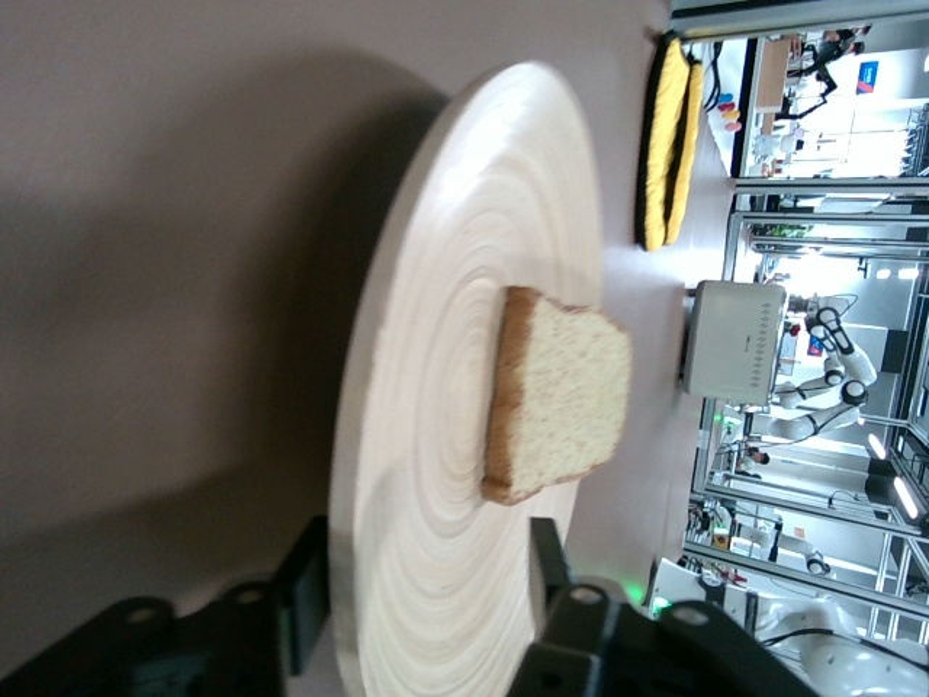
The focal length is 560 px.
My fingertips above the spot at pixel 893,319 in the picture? No.
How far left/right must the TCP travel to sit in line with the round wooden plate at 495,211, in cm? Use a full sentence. Seen from the wrist camera, the round wooden plate at 495,211 is offset from the fingertips by 2.2 cm to the right.
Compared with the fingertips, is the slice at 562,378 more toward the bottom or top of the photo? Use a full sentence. The slice at 562,378 is closer to the top edge than the fingertips.
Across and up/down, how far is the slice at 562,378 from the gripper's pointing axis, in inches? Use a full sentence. The in-plane displacement from the gripper axis to the slice at 562,378 amounts to 2.5 in to the right and 1.3 in up.
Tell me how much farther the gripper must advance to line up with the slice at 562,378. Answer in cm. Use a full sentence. Along the tool axis, the slice at 562,378 sits beyond the tool tip by 16.7 cm.
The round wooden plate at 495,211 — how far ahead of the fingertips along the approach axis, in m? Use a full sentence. Only counting the approach direction, the round wooden plate at 495,211 is forward of the fingertip plane by 0.104 m.
